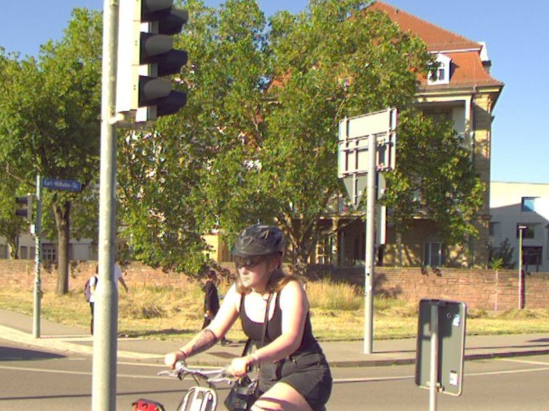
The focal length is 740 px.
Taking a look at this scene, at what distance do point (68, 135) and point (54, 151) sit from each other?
929 mm

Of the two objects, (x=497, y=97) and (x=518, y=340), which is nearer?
(x=518, y=340)

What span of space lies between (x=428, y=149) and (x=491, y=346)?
2963cm

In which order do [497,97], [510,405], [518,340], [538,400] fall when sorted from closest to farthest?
1. [510,405]
2. [538,400]
3. [518,340]
4. [497,97]

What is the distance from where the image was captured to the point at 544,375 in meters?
13.9

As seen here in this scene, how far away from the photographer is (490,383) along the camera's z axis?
12.3 m

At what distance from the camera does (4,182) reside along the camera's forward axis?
4800cm

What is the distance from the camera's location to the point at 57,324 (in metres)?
18.0

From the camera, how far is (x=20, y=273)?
5215 cm

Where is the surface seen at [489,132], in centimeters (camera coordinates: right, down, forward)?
(1498, -495, 5760)

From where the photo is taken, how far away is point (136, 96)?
180 inches

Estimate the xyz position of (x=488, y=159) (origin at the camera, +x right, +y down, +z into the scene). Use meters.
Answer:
(14.89, -3.06, 57.44)

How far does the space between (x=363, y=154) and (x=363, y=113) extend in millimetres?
875

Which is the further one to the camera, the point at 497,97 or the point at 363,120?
the point at 497,97

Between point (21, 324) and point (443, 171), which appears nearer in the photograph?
point (21, 324)

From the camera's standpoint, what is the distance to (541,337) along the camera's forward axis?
22.1 m

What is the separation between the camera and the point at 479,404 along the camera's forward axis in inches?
389

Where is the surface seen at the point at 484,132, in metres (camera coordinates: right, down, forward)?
(14.63, -4.94, 57.67)

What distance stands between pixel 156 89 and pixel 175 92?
1.16 ft

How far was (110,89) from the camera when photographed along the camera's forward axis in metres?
4.81

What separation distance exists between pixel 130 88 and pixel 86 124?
2614 centimetres

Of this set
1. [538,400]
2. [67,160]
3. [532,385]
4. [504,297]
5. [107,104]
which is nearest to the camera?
[107,104]

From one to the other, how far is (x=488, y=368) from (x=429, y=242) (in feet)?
142
